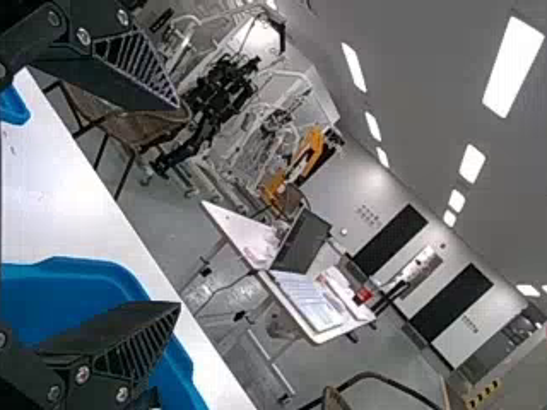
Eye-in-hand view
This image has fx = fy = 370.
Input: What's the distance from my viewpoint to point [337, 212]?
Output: 8.48 m.
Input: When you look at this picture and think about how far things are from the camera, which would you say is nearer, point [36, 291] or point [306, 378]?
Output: Point [36, 291].
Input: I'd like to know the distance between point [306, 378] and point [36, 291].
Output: 2.67 m.
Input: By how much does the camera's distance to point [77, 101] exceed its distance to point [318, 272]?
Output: 0.40 m.
